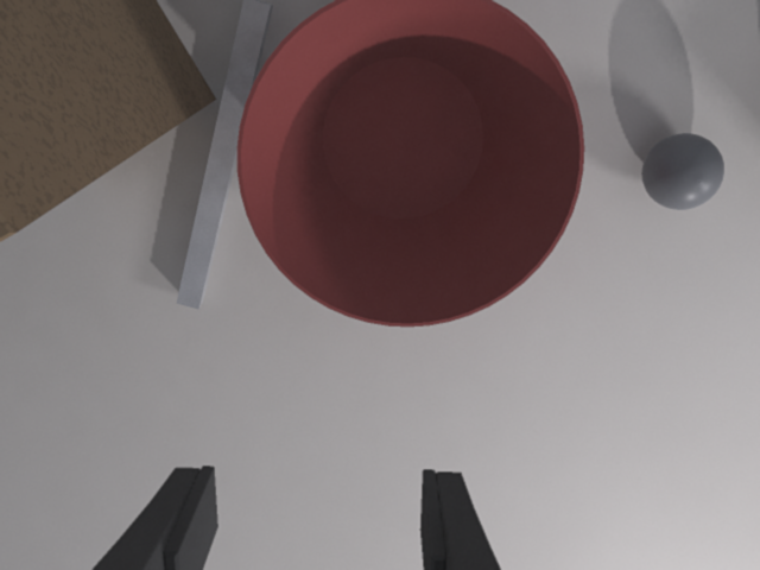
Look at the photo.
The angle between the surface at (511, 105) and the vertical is 27°.
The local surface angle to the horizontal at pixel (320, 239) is 64°.
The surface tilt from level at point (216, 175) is 0°.
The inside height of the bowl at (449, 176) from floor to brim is 7 cm.
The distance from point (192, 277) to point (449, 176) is 15 cm.
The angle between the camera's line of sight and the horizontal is 68°.
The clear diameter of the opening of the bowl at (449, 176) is 15 cm.
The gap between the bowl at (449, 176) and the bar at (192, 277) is 3 cm.
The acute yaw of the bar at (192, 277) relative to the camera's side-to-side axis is 73°.
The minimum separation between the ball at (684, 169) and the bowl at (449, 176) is 7 cm.
